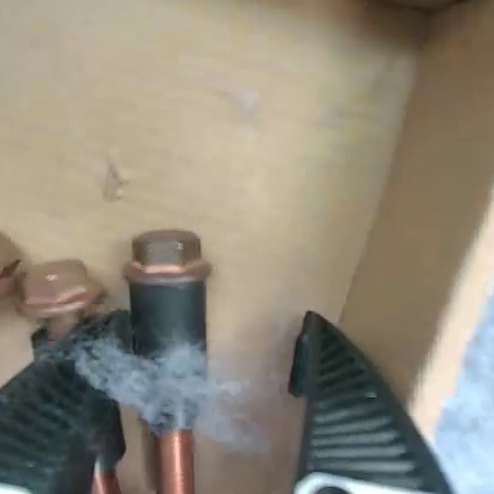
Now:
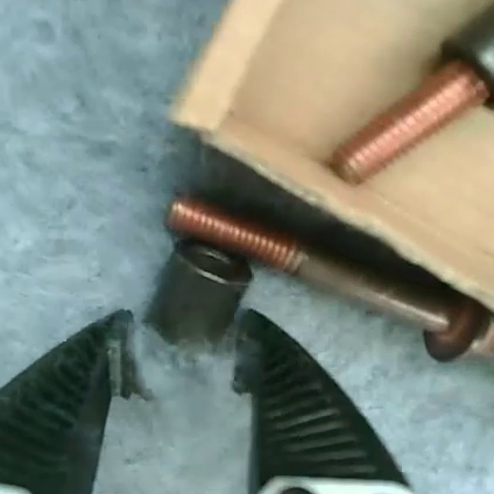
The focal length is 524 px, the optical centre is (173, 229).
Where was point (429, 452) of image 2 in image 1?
out of view
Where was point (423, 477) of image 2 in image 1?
out of view
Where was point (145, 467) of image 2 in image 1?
out of view
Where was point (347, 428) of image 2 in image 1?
on the gripper
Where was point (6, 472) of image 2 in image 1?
on the gripper
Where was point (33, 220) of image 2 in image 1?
out of view
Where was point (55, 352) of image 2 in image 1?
on the gripper
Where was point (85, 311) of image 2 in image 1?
out of view
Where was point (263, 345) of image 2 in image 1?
on the gripper
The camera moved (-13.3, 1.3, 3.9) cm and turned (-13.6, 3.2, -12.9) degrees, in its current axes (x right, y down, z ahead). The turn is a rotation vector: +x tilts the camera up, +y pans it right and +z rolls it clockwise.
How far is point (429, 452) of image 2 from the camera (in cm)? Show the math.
In image 1: out of view, so can't triangulate
Depth ≈ 13.1 cm
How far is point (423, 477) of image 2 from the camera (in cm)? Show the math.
In image 1: out of view, so can't triangulate
Depth ≈ 13.4 cm
